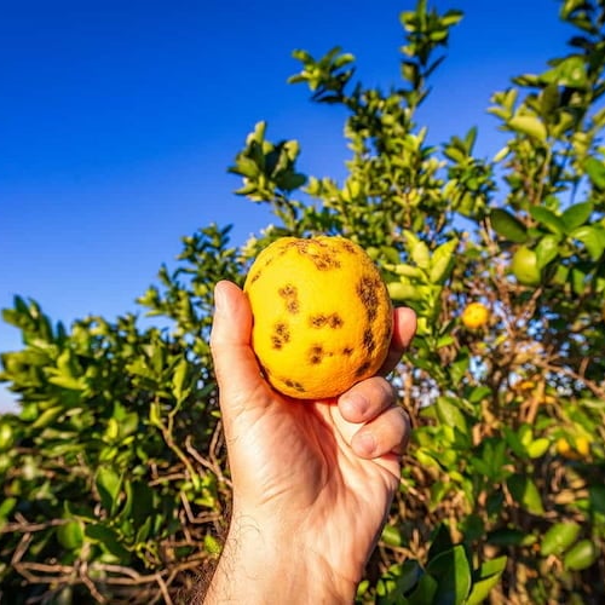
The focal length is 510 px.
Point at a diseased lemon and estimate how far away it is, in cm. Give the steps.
Location: (317, 316)
Endpoints: (304, 238), (332, 396)
Span in pixels = sqrt((332 - 304)^2 + (396 - 238)^2) = 160 px
Actual span ≈ 7.3 cm
Depth = focal length * actual span / span in pixels = 510 * 7.3 / 160 = 23.3 cm
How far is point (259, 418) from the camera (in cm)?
26.2
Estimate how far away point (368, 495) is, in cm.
28.3
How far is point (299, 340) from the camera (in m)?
0.225
